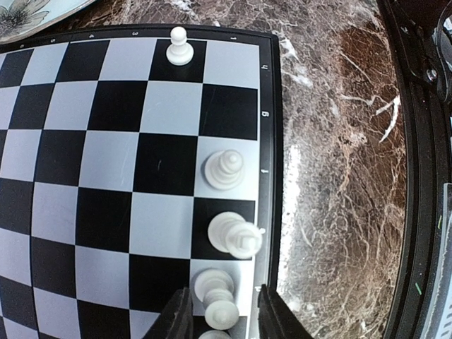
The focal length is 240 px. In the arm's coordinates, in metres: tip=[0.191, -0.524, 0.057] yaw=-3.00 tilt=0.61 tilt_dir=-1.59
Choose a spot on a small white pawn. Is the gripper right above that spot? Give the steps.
Small white pawn: at (179, 52)
Spot straight below the gripper: (225, 299)
Gap right in the image ≈ -0.023 m
Gap up in the image ≈ 0.123 m
Image right, in the arm's axes = (cos(yaw), sin(yaw)) = (cos(-3.00), sin(-3.00)) = (-0.990, -0.141)
Image up, in the arm's axes = (-sin(yaw), cos(yaw)) = (0.141, -0.990)
Move = gap right × image right + gap up × image up = -0.023 × (-0.990, -0.141) + 0.123 × (0.141, -0.990) = (0.040, -0.119) m
Target = tip + move = (0.191, -0.524) + (0.040, -0.119) = (0.231, -0.643) m
Distance to move = √(0.040² + (-0.119)²) = 0.126 m
Lined up (within 0.02 m)? 0.126 ≥ 0.02, so no
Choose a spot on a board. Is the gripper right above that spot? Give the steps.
Board: at (111, 130)
Spot straight below the gripper: (225, 299)
Gap right in the image ≈ -0.058 m
Gap up in the image ≈ 0.080 m
Image right, in the arm's axes = (cos(yaw), sin(yaw)) = (cos(-3.00), sin(-3.00)) = (-0.990, -0.141)
Image up, in the arm's axes = (-sin(yaw), cos(yaw)) = (0.141, -0.990)
Move = gap right × image right + gap up × image up = -0.058 × (-0.990, -0.141) + 0.080 × (0.141, -0.990) = (0.069, -0.071) m
Target = tip + move = (0.191, -0.524) + (0.069, -0.071) = (0.260, -0.595) m
Distance to move = √(0.069² + (-0.071)²) = 0.099 m
Lined up (within 0.02 m)? 0.099 ≥ 0.02, so no
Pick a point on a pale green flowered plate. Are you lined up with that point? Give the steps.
Pale green flowered plate: at (43, 12)
Spot straight below the gripper: (225, 299)
Gap right in the image ≈ -0.149 m
Gap up in the image ≈ 0.195 m
Image right, in the arm's axes = (cos(yaw), sin(yaw)) = (cos(-3.00), sin(-3.00)) = (-0.990, -0.141)
Image up, in the arm's axes = (-sin(yaw), cos(yaw)) = (0.141, -0.990)
Move = gap right × image right + gap up × image up = -0.149 × (-0.990, -0.141) + 0.195 × (0.141, -0.990) = (0.175, -0.172) m
Target = tip + move = (0.191, -0.524) + (0.175, -0.172) = (0.366, -0.696) m
Distance to move = √(0.175² + (-0.172)²) = 0.245 m
Lined up (within 0.02 m)? 0.245 ≥ 0.02, so no
